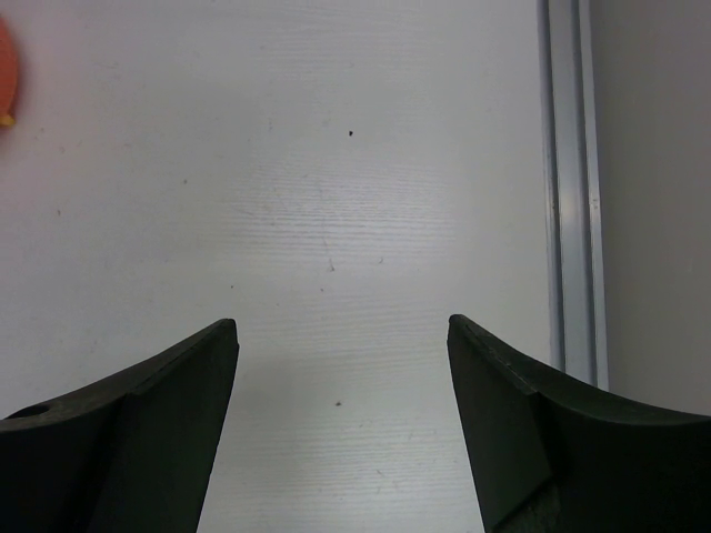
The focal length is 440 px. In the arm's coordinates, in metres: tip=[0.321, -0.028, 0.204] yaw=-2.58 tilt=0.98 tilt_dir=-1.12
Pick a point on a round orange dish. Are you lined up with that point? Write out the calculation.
Round orange dish: at (8, 99)
Going straight down, the gripper lands at: (313, 319)
Offset right in the image ≈ -0.200 m
Offset up in the image ≈ 0.146 m
Image right, in the arm's axes = (cos(yaw), sin(yaw)) = (cos(-2.58), sin(-2.58)) = (-0.846, -0.533)
Image up, in the arm's axes = (-sin(yaw), cos(yaw)) = (0.533, -0.846)
Move = offset right × image right + offset up × image up = -0.200 × (-0.846, -0.533) + 0.146 × (0.533, -0.846) = (0.247, -0.017) m
New position = tip + move = (0.321, -0.028) + (0.247, -0.017) = (0.568, -0.045) m
Length of the move = √(0.247² + (-0.017)²) = 0.248 m
Lined up (within 0.02 m)? 0.248 ≥ 0.02, so no
